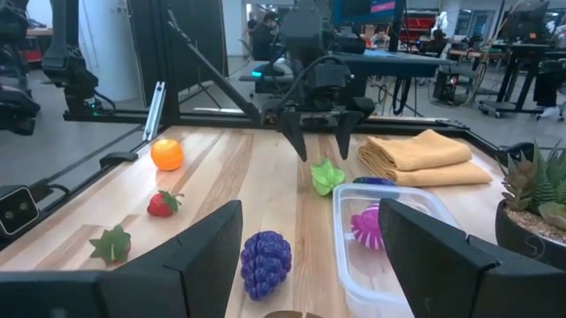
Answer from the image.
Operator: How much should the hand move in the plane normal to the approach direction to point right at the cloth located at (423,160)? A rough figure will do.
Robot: right: 23 centimeters, down: 12 centimeters
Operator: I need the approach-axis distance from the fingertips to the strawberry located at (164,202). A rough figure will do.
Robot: 23 centimeters
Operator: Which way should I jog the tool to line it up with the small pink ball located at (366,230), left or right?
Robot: right
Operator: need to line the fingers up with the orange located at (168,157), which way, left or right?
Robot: left
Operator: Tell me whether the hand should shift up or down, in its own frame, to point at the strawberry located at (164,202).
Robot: down
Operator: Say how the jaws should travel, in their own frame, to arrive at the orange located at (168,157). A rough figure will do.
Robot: left: 21 centimeters, down: 11 centimeters, forward: 36 centimeters
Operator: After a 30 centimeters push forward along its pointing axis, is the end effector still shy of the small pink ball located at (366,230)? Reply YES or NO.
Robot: NO
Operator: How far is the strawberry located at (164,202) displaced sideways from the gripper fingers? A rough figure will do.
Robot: left: 16 centimeters
